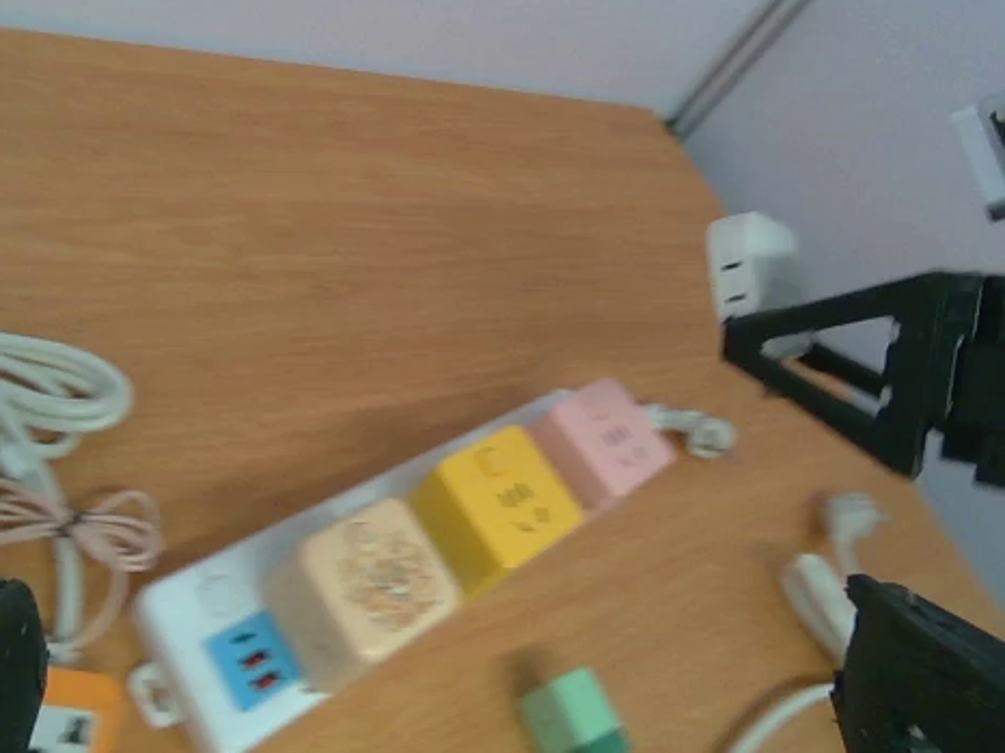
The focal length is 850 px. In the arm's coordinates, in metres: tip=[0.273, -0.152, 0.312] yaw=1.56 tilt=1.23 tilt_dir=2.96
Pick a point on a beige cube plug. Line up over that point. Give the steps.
Beige cube plug: pixel (365, 583)
Spot straight below the gripper: below the image
Error right in the image: about 0.073 m
Error up in the image: about 0.112 m
Image right, in the arm's axes = (cos(yaw), sin(yaw)) = (cos(1.56), sin(1.56)) = (0.011, 1.000)
Image up, in the arm's axes = (-sin(yaw), cos(yaw)) = (-1.000, 0.011)
Move = error right * image right + error up * image up = 0.073 * (0.011, 1.000) + 0.112 * (-1.000, 0.011) = (-0.111, 0.074) m
Goal = tip + move = (0.273, -0.152) + (-0.111, 0.074) = (0.162, -0.078) m
Distance to move = sqrt((-0.111)^2 + 0.074^2) = 0.133 m
Lined up to begin with (within 0.02 m)? 0.133 >= 0.02, so no
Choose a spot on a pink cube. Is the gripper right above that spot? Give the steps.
Pink cube: pixel (596, 436)
Spot straight below the gripper: below the image
Error right in the image: about 0.196 m
Error up in the image: about 0.219 m
Image right, in the arm's axes = (cos(yaw), sin(yaw)) = (cos(1.56), sin(1.56)) = (0.011, 1.000)
Image up, in the arm's axes = (-sin(yaw), cos(yaw)) = (-1.000, 0.011)
Move = error right * image right + error up * image up = 0.196 * (0.011, 1.000) + 0.219 * (-1.000, 0.011) = (-0.217, 0.198) m
Goal = tip + move = (0.273, -0.152) + (-0.217, 0.198) = (0.056, 0.046) m
Distance to move = sqrt((-0.217)^2 + 0.198^2) = 0.294 m
Lined up (within 0.02 m)? 0.294 >= 0.02, so no
